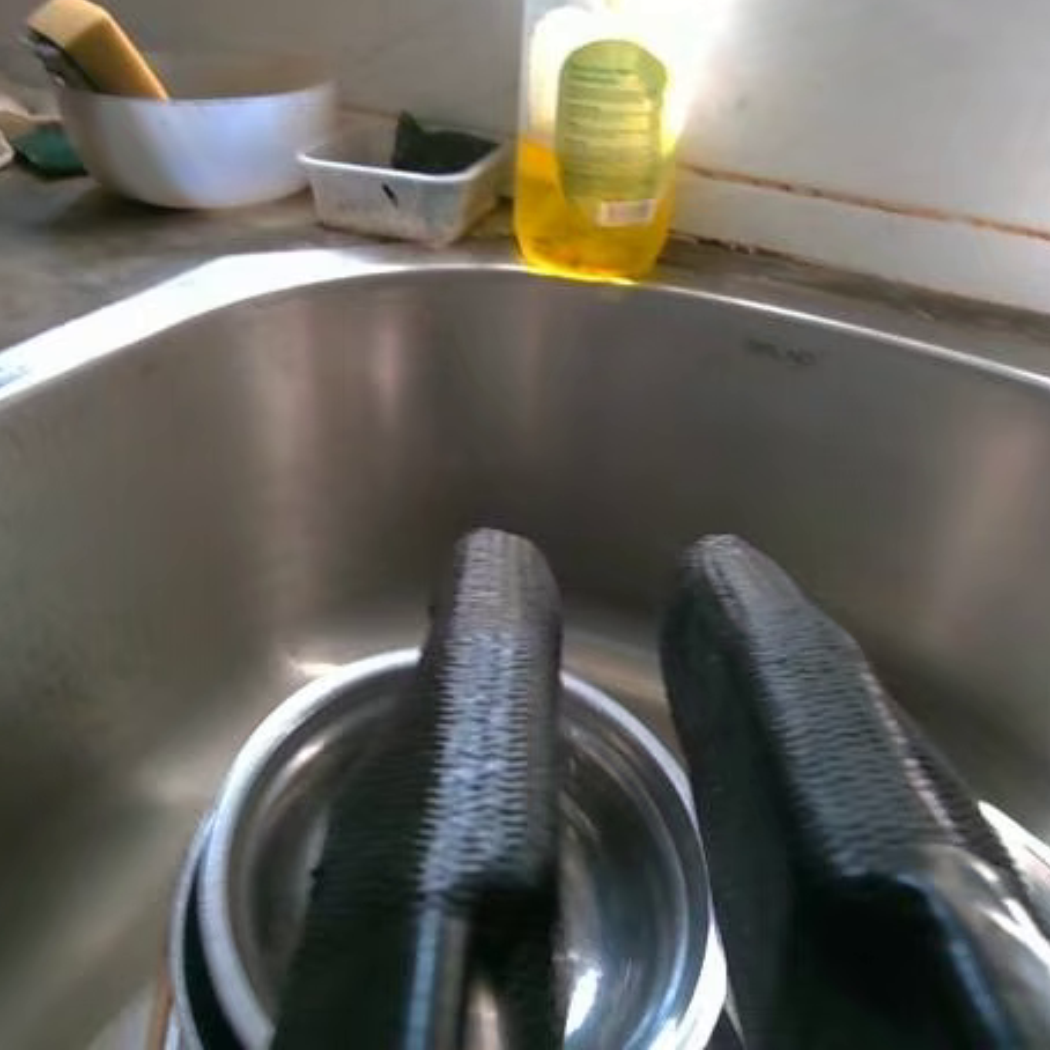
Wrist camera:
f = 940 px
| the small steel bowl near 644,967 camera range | 29.8 cm |
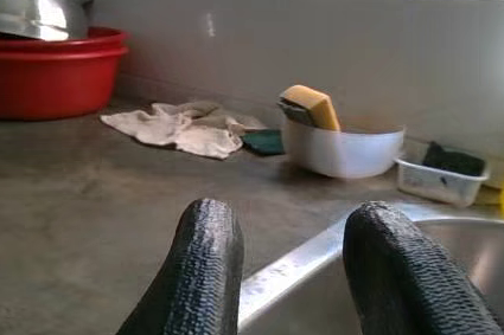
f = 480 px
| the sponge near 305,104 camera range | 47.3 cm |
